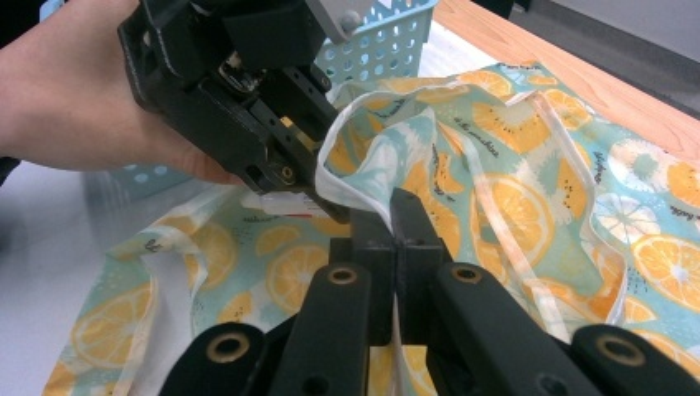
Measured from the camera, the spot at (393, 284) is 0.082 meters away.
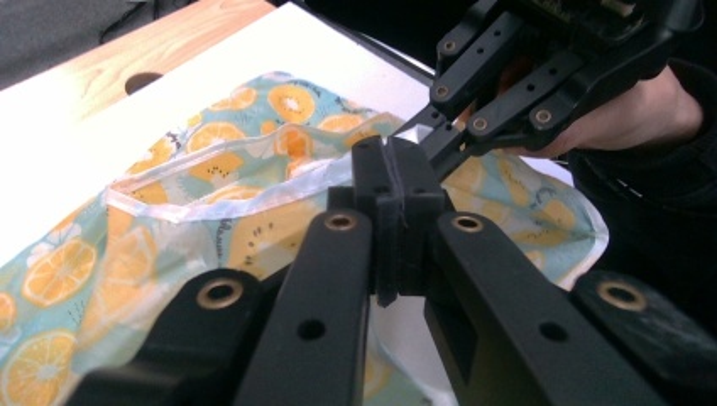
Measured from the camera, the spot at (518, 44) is 0.160 meters away.
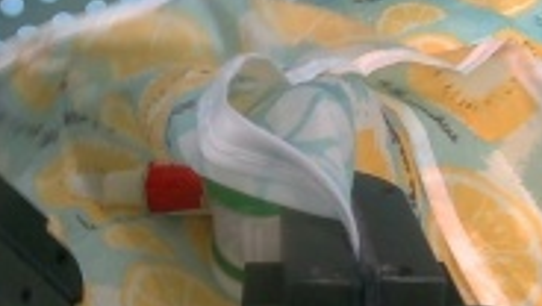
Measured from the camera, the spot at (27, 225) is 0.149 meters away.
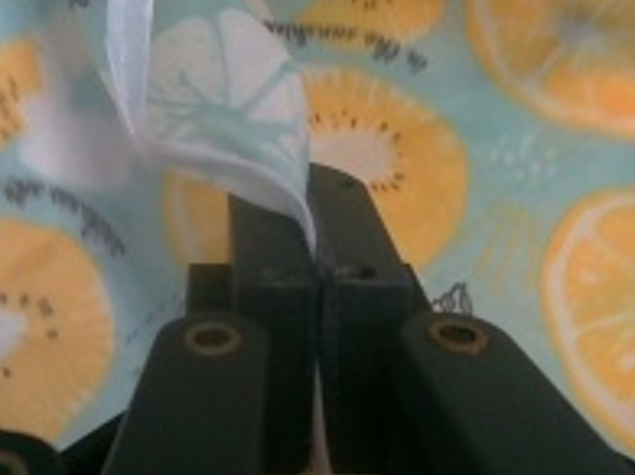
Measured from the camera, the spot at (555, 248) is 0.151 meters away.
